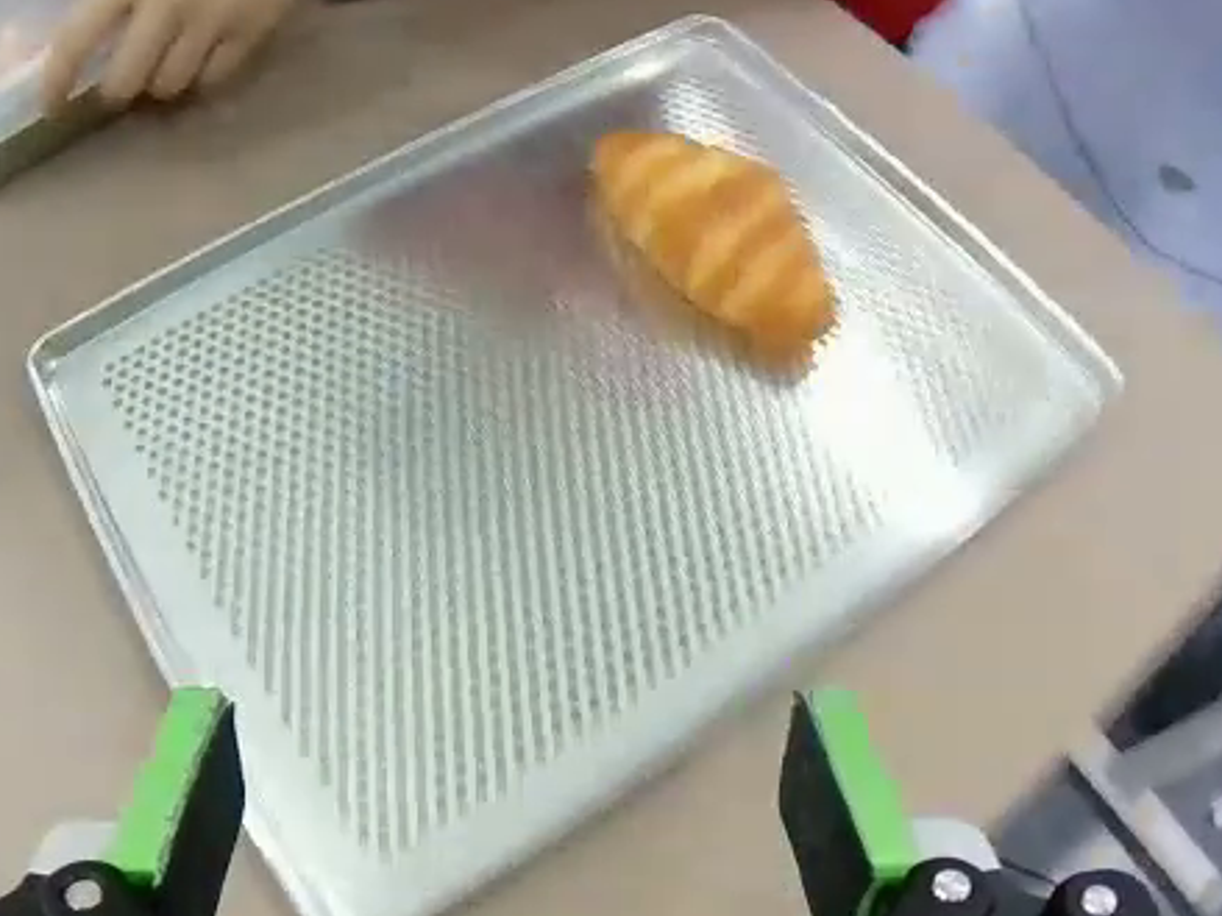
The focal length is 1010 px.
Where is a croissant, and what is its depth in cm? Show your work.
Location: (708, 212)
Edges: (672, 285), (767, 168)
Apparent size = √((767 - 672)² + (285 - 168)²) = 151 px
Physical size ≈ 6.6 cm
Depth = focal length · physical size / apparent size = 1010 · 6.6 / 151 = 44.1 cm
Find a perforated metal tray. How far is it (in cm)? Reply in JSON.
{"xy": [477, 533], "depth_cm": 39.1}
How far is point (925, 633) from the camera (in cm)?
36.1
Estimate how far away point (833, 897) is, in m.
0.11
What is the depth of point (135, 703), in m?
0.36
